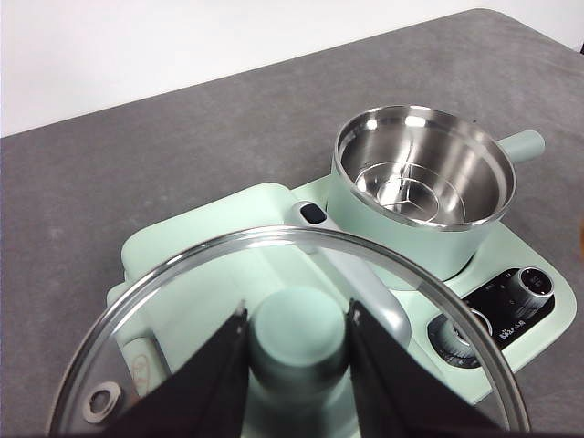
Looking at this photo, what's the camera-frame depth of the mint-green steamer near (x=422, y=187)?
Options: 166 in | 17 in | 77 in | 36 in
17 in

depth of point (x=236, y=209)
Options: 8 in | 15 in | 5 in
15 in

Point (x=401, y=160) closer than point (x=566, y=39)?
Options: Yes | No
Yes

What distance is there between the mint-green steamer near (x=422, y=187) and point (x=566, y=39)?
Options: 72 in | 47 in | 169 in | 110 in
47 in

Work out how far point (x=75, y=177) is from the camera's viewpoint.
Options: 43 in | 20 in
20 in

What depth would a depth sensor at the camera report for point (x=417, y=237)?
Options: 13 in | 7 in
13 in

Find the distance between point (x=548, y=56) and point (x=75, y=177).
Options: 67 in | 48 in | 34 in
34 in

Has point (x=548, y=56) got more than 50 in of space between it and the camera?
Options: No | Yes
No

